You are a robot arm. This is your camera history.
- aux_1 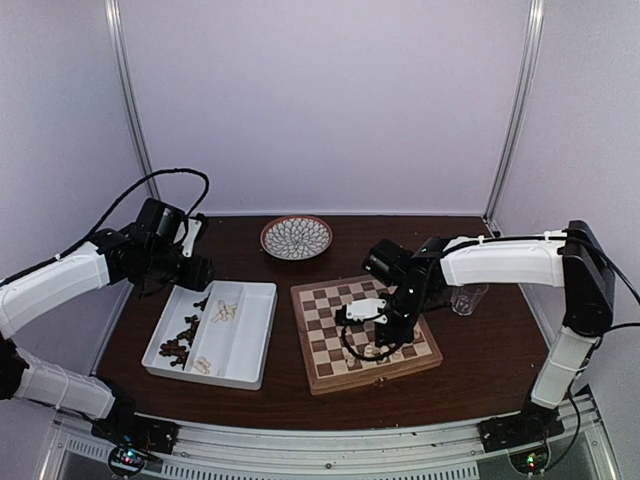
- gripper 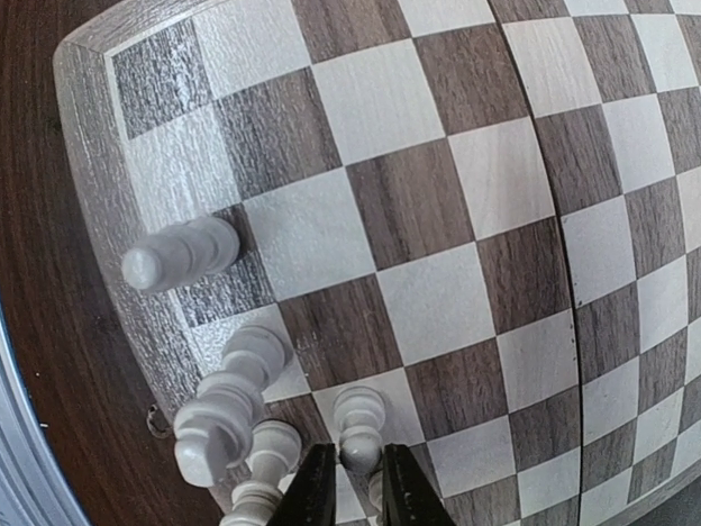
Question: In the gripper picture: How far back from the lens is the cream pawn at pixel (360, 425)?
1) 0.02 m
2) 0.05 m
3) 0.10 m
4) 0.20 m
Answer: 3)

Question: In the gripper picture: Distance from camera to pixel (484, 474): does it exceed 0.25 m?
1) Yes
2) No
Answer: 2)

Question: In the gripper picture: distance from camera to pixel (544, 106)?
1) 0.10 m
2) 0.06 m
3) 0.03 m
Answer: 1)

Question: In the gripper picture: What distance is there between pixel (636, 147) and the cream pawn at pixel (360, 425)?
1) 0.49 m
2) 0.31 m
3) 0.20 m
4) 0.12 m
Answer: 4)

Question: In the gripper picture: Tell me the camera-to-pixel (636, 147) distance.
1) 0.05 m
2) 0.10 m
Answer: 2)

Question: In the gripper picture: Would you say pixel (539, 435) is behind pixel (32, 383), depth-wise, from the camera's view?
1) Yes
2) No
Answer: 2)

